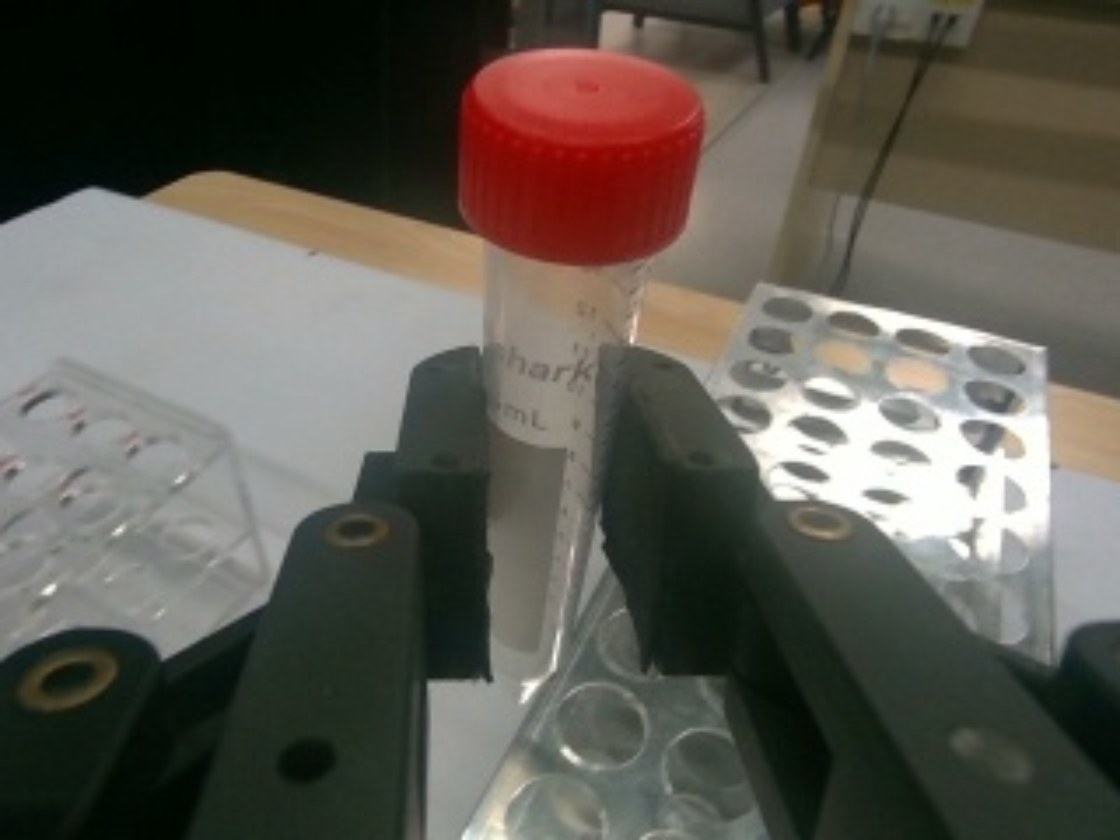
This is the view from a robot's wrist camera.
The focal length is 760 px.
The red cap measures 1.9 cm across.
